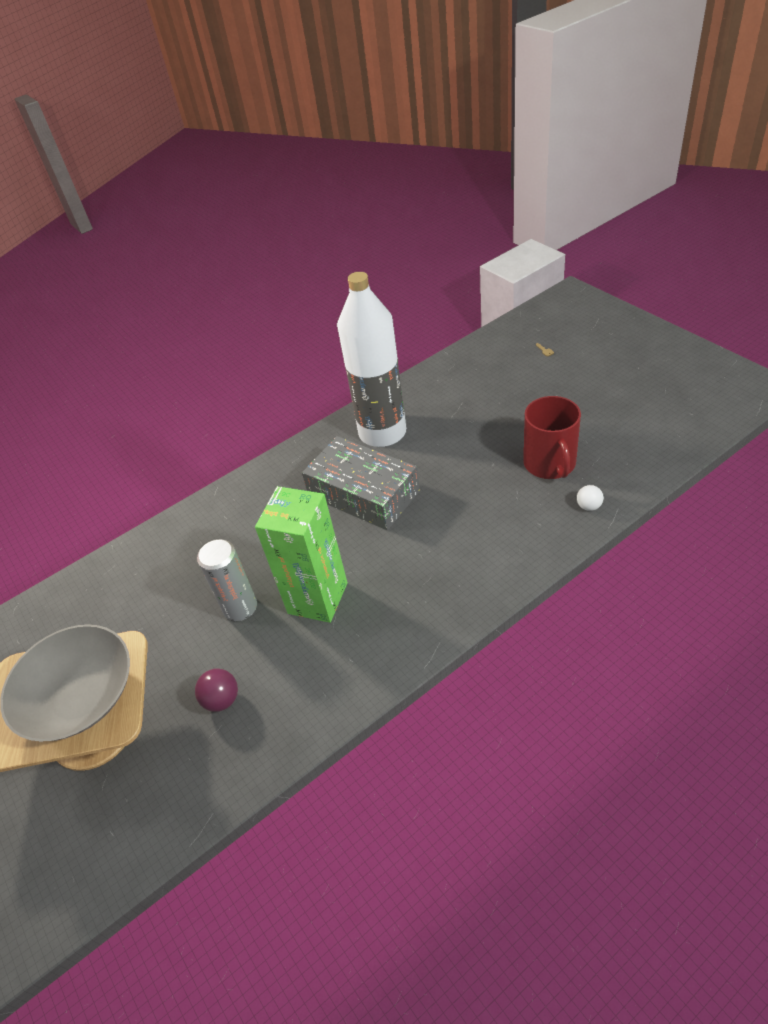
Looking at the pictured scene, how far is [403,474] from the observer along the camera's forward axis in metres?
1.189

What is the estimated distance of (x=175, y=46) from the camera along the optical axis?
4.386 meters

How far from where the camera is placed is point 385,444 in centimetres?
132.4

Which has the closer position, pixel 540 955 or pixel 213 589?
pixel 213 589

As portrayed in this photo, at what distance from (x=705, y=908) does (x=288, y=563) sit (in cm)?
118.1

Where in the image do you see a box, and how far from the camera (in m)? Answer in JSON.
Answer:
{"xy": [302, 553], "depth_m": 0.971}

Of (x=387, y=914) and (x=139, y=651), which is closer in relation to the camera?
(x=139, y=651)

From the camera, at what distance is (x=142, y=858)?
89.1cm

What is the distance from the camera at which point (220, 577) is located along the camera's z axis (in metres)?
1.025

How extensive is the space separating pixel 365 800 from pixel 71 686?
96.9 centimetres

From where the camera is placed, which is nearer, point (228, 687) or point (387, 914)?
point (228, 687)

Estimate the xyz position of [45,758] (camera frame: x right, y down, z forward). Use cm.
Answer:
(-40.6, 29.6, 89.1)

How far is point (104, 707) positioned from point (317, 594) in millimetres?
307

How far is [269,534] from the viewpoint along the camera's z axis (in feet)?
3.156

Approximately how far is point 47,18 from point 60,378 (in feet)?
6.903

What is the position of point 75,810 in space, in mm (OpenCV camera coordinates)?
(-391, 378, 942)

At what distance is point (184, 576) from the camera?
1179 mm

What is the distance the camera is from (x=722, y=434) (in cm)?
124.7
